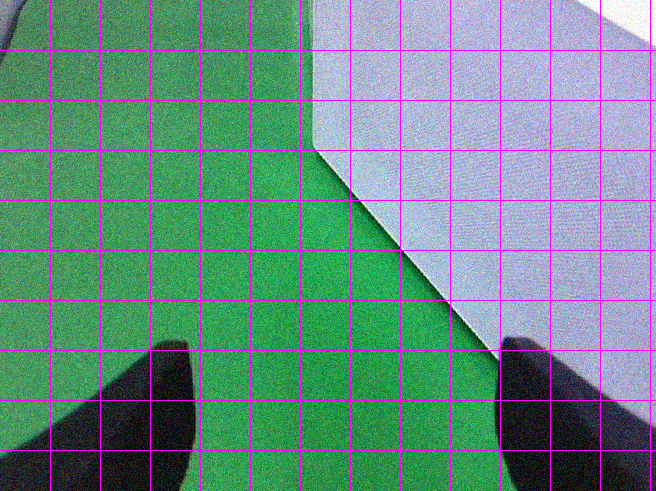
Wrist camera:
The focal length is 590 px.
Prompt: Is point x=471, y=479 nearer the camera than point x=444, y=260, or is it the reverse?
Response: point x=471, y=479

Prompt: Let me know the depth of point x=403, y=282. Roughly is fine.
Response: about 445 millimeters

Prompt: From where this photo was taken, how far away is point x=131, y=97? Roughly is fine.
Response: about 609 millimeters

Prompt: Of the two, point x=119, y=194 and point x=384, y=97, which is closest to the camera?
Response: point x=384, y=97

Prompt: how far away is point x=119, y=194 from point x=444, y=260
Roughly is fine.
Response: about 289 millimeters

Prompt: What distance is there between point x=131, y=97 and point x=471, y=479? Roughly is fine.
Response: about 480 millimeters

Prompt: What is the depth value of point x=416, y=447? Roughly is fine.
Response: about 364 millimeters

